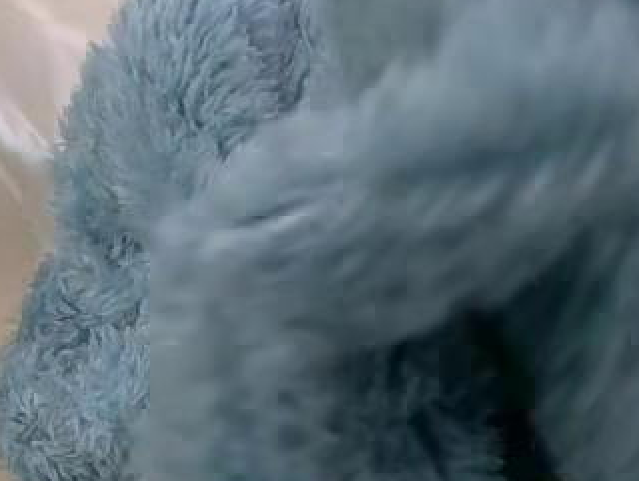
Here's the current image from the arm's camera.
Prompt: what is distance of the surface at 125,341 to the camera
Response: 3.4 inches, roughly.

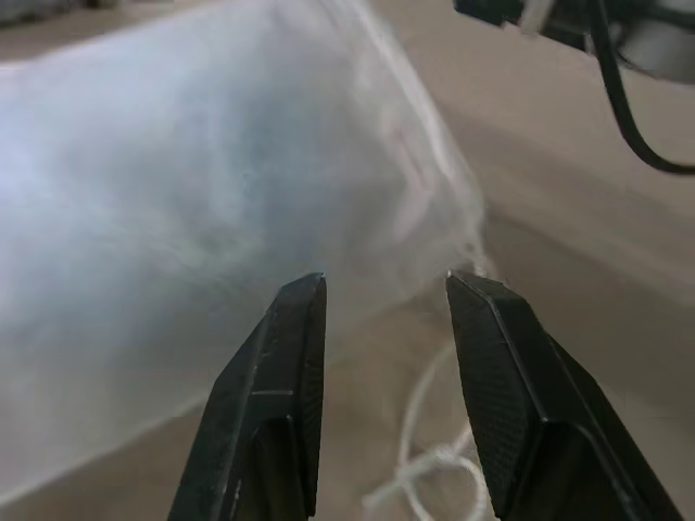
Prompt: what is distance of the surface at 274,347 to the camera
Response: 2.7 inches, roughly.

